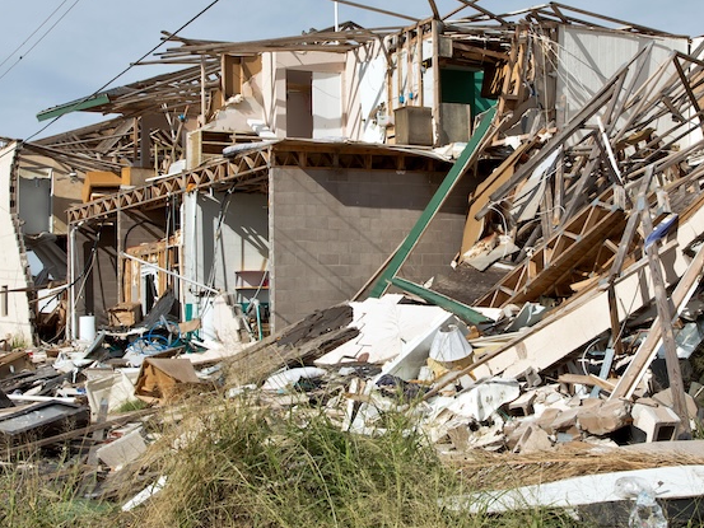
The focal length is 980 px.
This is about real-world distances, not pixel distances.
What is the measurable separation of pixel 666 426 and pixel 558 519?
7.44ft

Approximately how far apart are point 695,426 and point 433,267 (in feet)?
29.0

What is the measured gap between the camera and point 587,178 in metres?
12.6

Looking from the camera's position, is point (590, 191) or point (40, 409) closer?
point (40, 409)

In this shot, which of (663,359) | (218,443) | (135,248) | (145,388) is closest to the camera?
(218,443)

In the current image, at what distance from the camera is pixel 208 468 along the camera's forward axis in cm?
554

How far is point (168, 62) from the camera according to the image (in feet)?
65.9

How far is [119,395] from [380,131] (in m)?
8.37

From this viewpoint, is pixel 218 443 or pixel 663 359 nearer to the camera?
pixel 218 443

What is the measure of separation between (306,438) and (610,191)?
23.2 ft

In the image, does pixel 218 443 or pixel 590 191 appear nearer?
pixel 218 443

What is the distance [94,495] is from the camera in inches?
251

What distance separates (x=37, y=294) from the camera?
27.5 metres

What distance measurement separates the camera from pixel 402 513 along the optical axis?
16.7 ft

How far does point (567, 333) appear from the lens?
31.5ft

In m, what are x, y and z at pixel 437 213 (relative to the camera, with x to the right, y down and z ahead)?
(1.41, -0.84, 16.11)

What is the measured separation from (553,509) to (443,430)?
2958 millimetres

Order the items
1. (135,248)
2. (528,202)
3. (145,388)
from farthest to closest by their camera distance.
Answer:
(135,248)
(528,202)
(145,388)

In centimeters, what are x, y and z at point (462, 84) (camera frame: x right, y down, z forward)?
(206, -335, 1812)

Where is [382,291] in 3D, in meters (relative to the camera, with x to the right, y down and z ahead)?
(0.47, 0.42, 14.92)

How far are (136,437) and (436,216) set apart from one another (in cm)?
898

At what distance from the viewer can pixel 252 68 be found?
66.2ft

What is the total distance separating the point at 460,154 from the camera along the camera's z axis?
1650 centimetres
